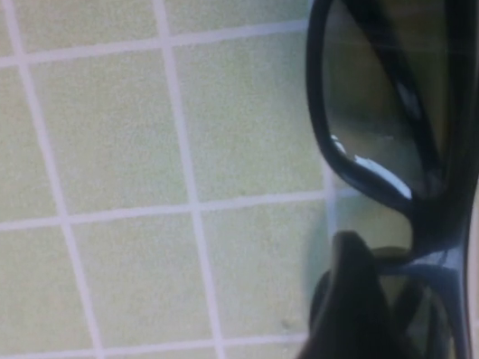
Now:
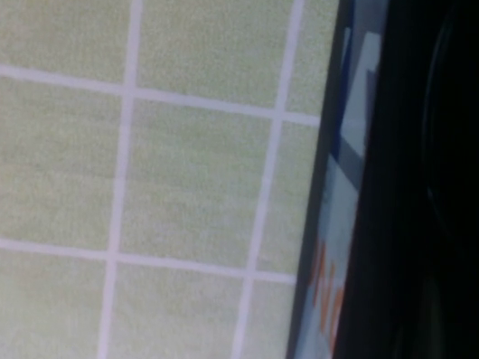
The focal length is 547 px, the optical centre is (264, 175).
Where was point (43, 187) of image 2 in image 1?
out of view
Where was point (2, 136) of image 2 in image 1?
out of view
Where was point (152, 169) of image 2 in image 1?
out of view
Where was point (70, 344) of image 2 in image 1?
out of view
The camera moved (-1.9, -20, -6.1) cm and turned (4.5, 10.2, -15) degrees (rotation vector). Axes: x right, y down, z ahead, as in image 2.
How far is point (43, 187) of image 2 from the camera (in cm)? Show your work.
Same point in image 1: out of view, so can't triangulate
Depth ~ 15.2 cm
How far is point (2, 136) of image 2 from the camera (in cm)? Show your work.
Same point in image 1: out of view, so can't triangulate
Depth ~ 14.9 cm
